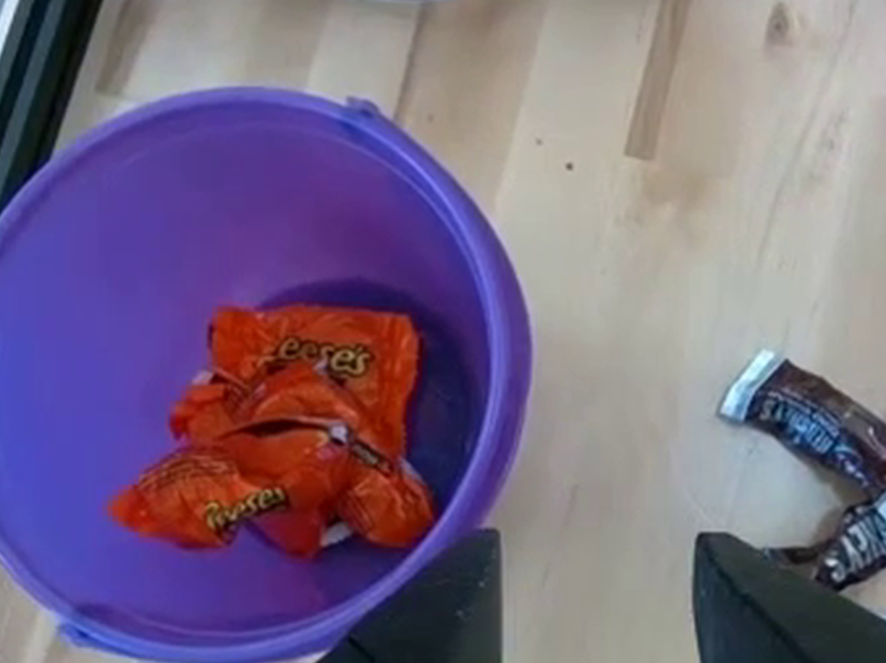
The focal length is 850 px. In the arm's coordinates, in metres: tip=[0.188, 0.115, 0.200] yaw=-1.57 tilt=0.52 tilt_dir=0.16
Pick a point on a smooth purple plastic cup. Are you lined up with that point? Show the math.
Smooth purple plastic cup: at (250, 197)
Going straight down, the gripper lands at: (603, 560)
Error right in the picture ≈ -0.109 m
Error up in the picture ≈ 0.113 m
Picture right, in the arm's axes = (cos(yaw), sin(yaw)) = (cos(-1.57), sin(-1.57)) = (0.001, -1.000)
Picture up, in the arm's axes = (-sin(yaw), cos(yaw)) = (1.000, 0.001)
Move = error right × picture right + error up × picture up = -0.109 × (0.001, -1.000) + 0.113 × (1.000, 0.001) = (0.113, 0.109) m
Goal = tip + move = (0.188, 0.115) + (0.113, 0.109) = (0.301, 0.224) m
Distance to move = √(0.113² + 0.109²) = 0.157 m
Lined up (within 0.02 m)? 0.157 ≥ 0.02, so no
